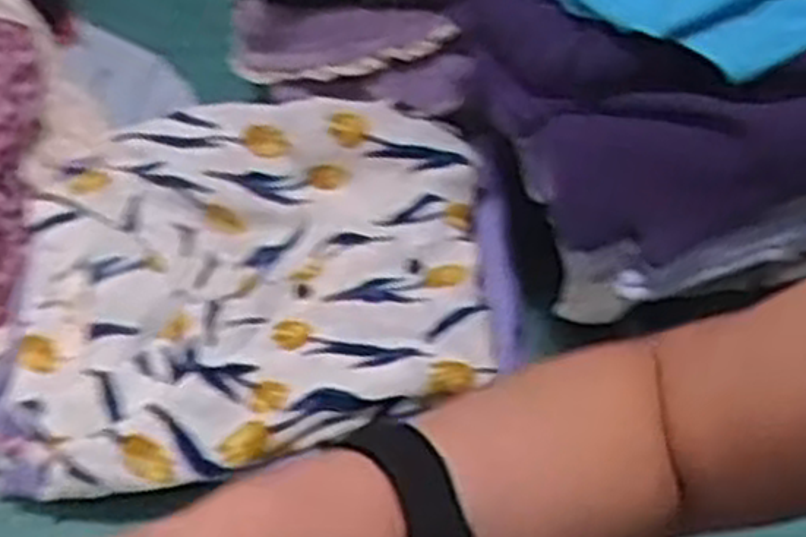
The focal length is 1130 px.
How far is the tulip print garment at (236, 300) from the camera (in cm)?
72.5
